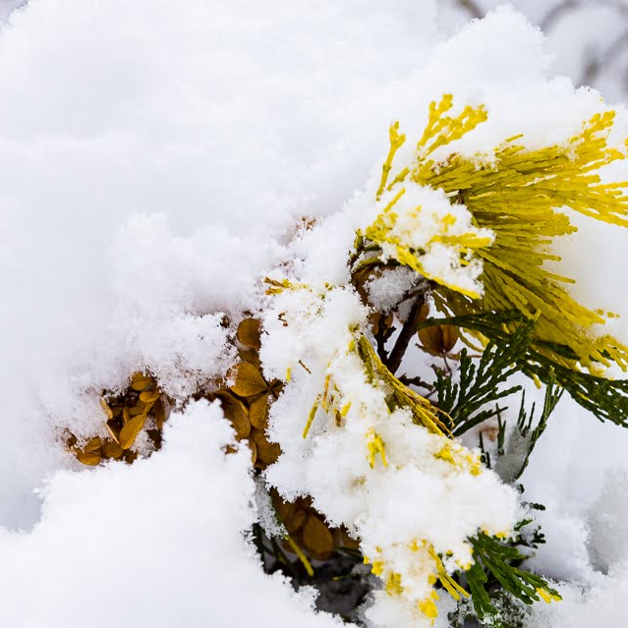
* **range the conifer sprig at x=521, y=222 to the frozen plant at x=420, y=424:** 2.3 inches
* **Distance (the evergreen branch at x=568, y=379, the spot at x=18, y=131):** 6.2 inches
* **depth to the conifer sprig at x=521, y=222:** 10.1 inches
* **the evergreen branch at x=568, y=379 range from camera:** 10.4 inches
